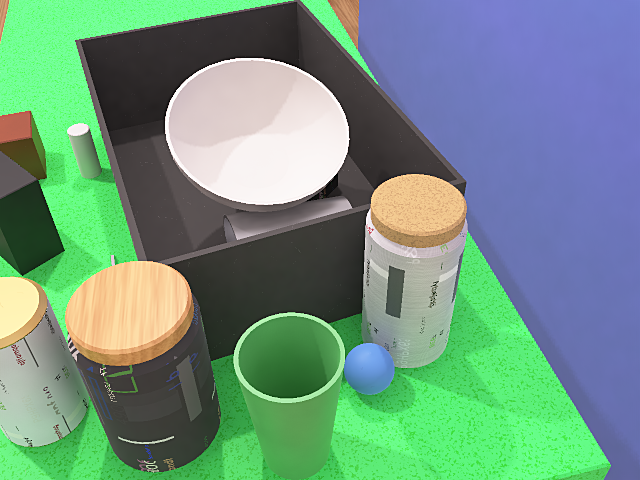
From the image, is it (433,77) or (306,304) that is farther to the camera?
(433,77)

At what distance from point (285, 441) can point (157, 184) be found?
1.258ft

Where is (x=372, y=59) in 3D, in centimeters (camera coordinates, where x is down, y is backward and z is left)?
(-48.1, -179.7, -14.0)

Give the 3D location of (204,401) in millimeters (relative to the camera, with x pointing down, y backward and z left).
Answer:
(112, -467, 80)

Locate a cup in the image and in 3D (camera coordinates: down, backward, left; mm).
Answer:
[289,372], at (94, -481, 22)

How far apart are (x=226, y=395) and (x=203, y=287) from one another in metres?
0.095

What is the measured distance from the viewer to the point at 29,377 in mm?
453

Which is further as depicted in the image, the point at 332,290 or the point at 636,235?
the point at 636,235

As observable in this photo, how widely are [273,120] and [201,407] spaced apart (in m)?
0.307

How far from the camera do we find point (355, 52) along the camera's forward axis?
0.951 metres

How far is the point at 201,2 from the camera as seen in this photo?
3.549ft

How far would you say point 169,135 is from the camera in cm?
57.8

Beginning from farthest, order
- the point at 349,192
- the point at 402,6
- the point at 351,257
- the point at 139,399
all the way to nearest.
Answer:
1. the point at 402,6
2. the point at 349,192
3. the point at 351,257
4. the point at 139,399

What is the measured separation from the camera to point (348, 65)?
0.695 m

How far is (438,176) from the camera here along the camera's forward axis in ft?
1.874

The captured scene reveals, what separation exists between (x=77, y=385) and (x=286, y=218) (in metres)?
0.215

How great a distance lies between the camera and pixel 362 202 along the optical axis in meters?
0.705

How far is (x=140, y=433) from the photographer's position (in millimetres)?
448

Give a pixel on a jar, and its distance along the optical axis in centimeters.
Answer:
(145, 364), 40.7 centimeters
